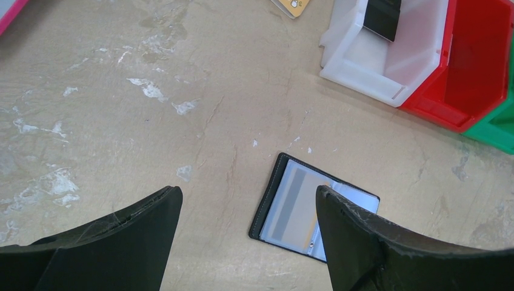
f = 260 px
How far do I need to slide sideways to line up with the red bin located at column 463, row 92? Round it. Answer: I'd say 12 inches right.
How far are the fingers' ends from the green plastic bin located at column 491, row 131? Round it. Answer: My estimate: 16 inches.
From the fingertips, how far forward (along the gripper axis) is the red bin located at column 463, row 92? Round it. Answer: Close to 9 inches.
